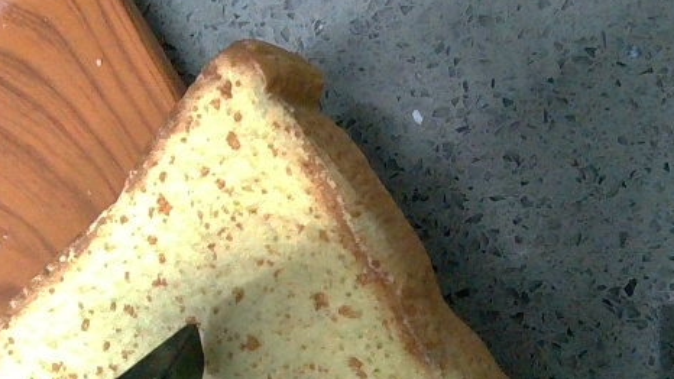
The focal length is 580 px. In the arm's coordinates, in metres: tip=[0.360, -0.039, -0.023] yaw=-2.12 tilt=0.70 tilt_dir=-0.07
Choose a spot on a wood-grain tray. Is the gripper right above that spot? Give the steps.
Wood-grain tray: at (16, 101)
Where the gripper would land: (424, 338)
Gap right in the picture ≈ -0.122 m
Gap up in the picture ≈ 0.056 m
Picture right, in the arm's axes = (cos(yaw), sin(yaw)) = (cos(-2.12), sin(-2.12)) = (-0.522, -0.853)
Picture up, in the arm's axes = (-sin(yaw), cos(yaw)) = (0.853, -0.522)
Move = gap right × picture right + gap up × picture up = -0.122 × (-0.522, -0.853) + 0.056 × (0.853, -0.522) = (0.111, 0.075) m
Target = tip + move = (0.360, -0.039) + (0.111, 0.075) = (0.471, 0.036) m
Length of the move = √(0.111² + 0.075²) = 0.134 m
Lined up (within 0.02 m)? 0.134 ≥ 0.02, so no
